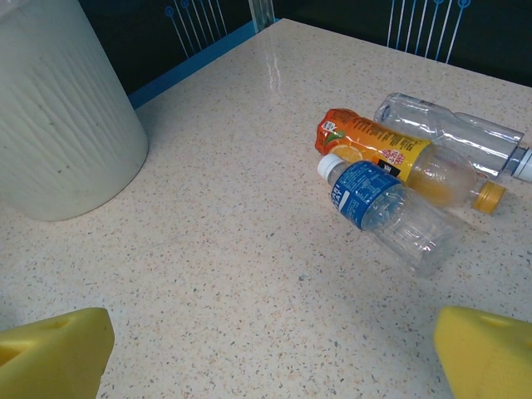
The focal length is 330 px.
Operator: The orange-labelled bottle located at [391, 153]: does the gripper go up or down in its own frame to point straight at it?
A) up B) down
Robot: B) down
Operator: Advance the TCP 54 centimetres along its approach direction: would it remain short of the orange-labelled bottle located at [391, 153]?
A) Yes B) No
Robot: B) No
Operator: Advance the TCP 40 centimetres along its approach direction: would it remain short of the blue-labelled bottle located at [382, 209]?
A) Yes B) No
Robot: B) No
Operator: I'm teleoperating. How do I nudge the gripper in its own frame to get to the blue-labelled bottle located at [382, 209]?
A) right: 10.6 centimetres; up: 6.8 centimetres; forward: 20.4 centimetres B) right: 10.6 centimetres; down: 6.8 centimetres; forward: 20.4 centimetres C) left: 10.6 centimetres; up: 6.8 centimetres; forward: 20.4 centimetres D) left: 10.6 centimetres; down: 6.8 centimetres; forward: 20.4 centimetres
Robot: B) right: 10.6 centimetres; down: 6.8 centimetres; forward: 20.4 centimetres
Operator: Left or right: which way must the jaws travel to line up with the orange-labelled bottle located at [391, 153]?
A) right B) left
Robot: A) right
